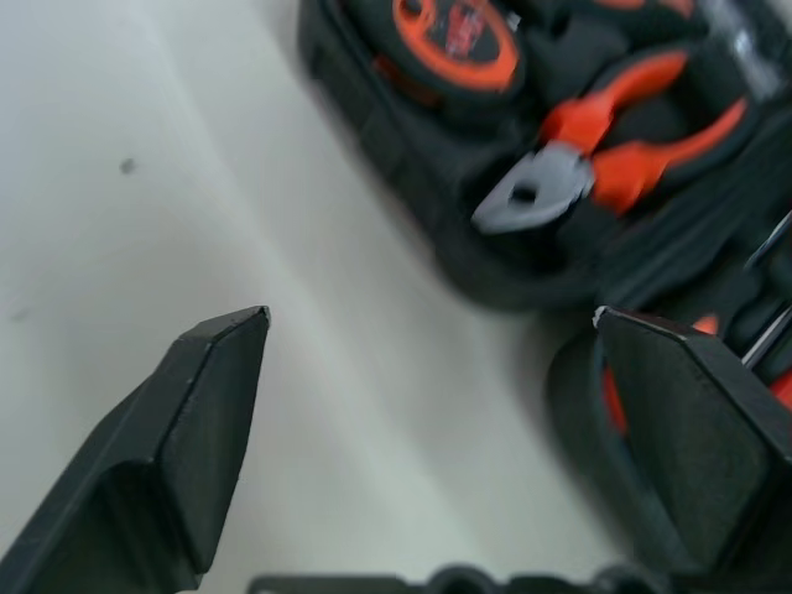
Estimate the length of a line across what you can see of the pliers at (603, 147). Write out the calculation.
True span ≈ 4.1 cm
Edge pixels: (575, 99), (636, 203)
Apparent span = √((636 - 575)² + (203 - 99)²) = 121 px
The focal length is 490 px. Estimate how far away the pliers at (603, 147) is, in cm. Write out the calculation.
Distance = focal length × true span / apparent span = 490 × 4.1 / 121 = 16.6 cm
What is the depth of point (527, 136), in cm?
15.7
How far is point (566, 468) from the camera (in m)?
0.143
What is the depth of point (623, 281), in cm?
15.0
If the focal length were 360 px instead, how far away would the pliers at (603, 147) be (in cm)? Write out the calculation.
Distance = focal length × true span / apparent span = 360 × 4.1 / 121 = 12.2 cm
